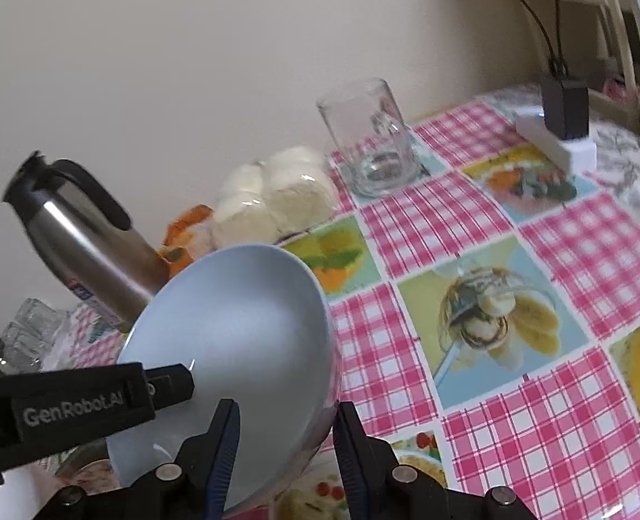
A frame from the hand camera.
Looking at this photo, what's the depth of the surface at <108, 393>? No need to be exact. Say it as you would aloud. six centimetres
Which of the two, the surface at <515, 266> or the surface at <32, 468>, is further from the camera? the surface at <515, 266>
distance camera the surface at <462, 181>
No need to be exact. Say it as you would aloud. thirty-three centimetres
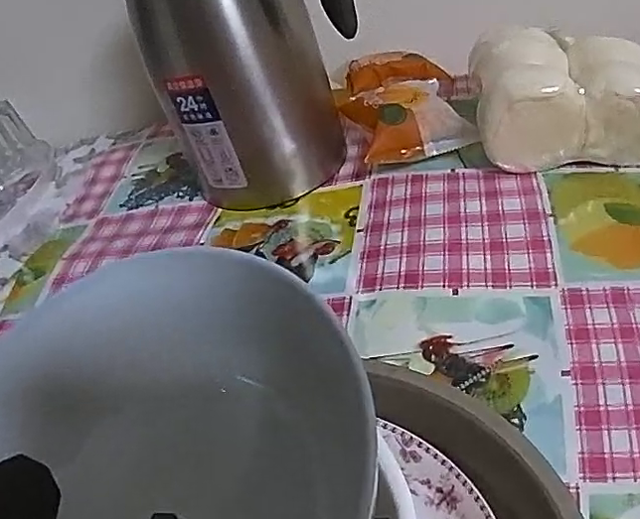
Looking at this photo, what's the depth of the surface at <150, 71>? No need to be exact. Say it as you would aloud. forty-two centimetres
Which of the two, the surface at <369, 352> or the surface at <506, 51>, is further from the camera? the surface at <506, 51>
distance camera the surface at <333, 36>
No need to be exact. Say it as you would aloud. fifty-seven centimetres
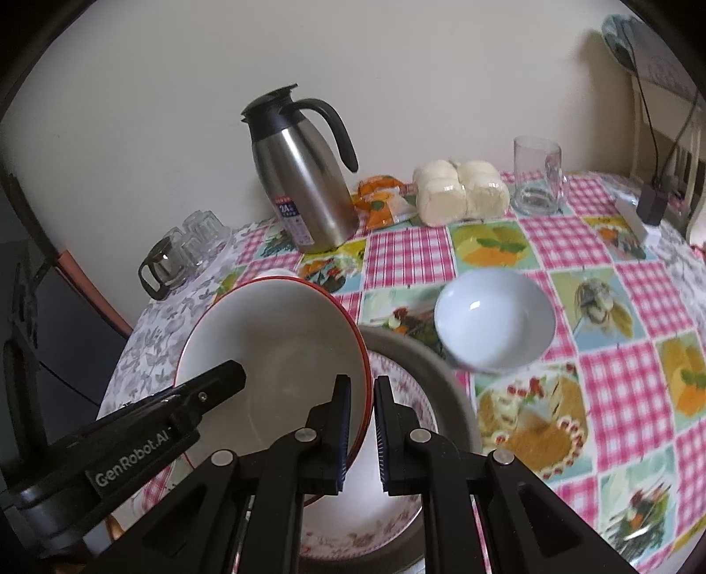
Looking at this photo, what's the depth of the surface at <481, 192>? No need to be exact. Say it as you would aloud. thirty-four centimetres
Which of the two, the surface at <160, 488> or the surface at <301, 97>, is further from the camera? the surface at <301, 97>
distance camera the surface at <254, 107>
No need to be exact. Say it as you would aloud. twenty-eight centimetres
